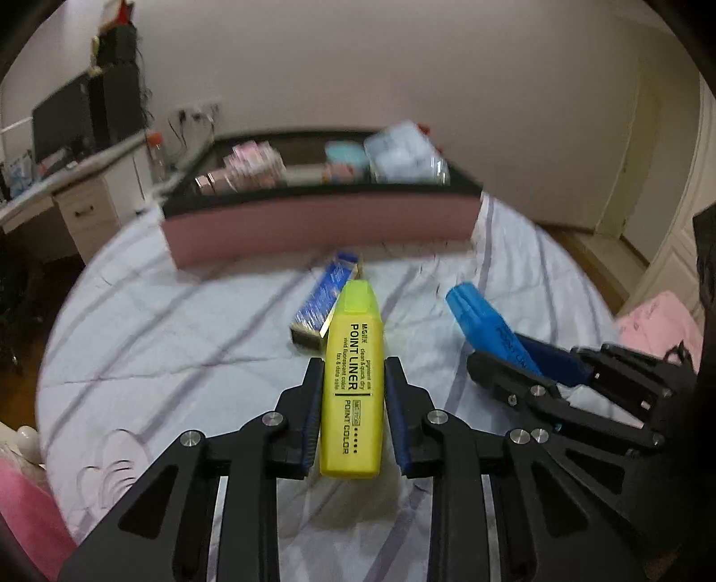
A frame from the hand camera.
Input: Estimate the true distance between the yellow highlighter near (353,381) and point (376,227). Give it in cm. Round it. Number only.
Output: 15
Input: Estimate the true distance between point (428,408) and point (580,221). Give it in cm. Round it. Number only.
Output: 310
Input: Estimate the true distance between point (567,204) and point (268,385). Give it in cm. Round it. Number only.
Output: 276
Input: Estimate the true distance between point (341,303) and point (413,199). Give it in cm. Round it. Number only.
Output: 12
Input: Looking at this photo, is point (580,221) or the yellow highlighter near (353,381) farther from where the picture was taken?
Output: point (580,221)
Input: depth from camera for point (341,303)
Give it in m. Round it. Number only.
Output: 0.14
